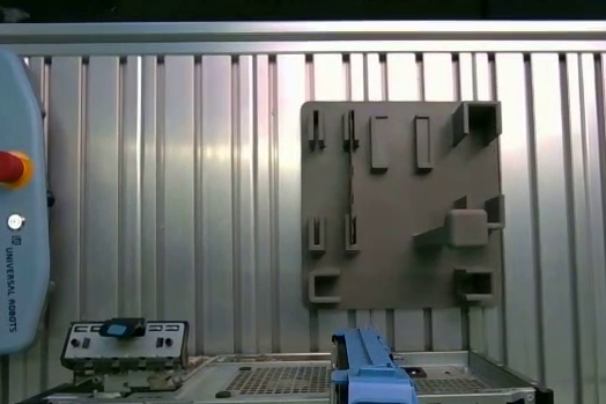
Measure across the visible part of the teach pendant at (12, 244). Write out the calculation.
Physical size ~ 28.8 cm
Edges: (12, 53), (12, 352)
Size in the image = 352 - 53 = 299 px
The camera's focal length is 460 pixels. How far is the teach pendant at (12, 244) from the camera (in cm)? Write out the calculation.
Depth = focal length * physical size / size in the image = 460 * 28.8 / 299 = 44.3 cm
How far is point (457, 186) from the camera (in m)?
0.481
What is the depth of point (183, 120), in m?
0.481
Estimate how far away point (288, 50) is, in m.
0.487
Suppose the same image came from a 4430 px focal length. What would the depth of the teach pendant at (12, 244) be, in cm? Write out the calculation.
Depth = focal length * physical size / size in the image = 4430 * 28.8 / 299 = 426.7 cm
